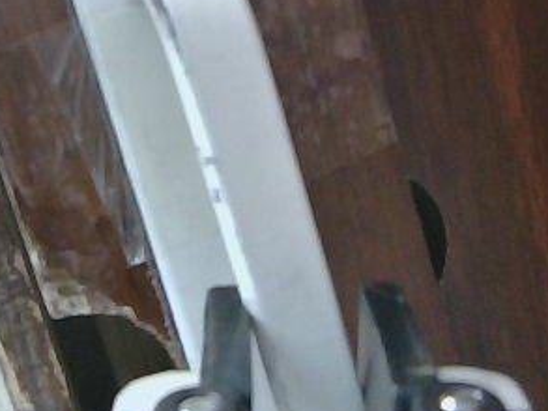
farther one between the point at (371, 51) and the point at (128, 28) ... point at (371, 51)
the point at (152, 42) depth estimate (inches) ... 6
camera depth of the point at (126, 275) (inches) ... 8
